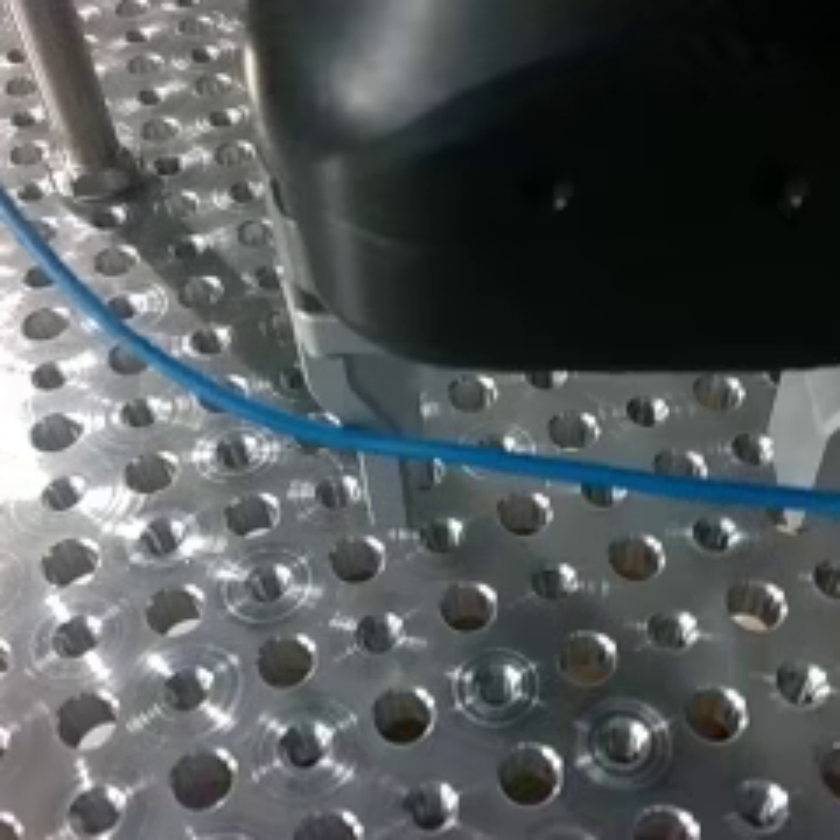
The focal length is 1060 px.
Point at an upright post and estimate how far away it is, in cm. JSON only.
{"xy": [57, 78], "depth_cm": 20.5}
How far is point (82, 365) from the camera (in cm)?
19.7
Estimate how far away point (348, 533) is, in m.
0.174
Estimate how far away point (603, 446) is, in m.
0.186
